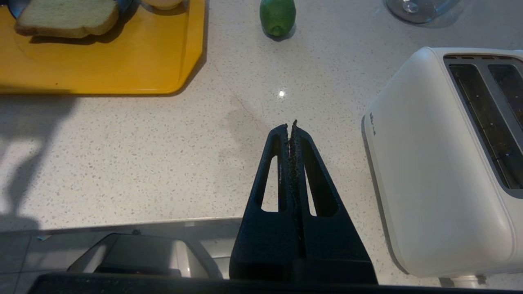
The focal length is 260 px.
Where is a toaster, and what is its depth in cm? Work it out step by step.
Position in the image: (445, 163)
Edge pixels: (442, 47), (442, 277)
Apparent size = 277 - 47 = 230 px
True size ≈ 22.5 cm
Distance from the camera = focal length * true size / apparent size = 260 * 22.5 / 230 = 25.4 cm
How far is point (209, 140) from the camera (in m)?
0.38
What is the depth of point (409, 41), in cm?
48.4
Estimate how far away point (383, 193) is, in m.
0.33
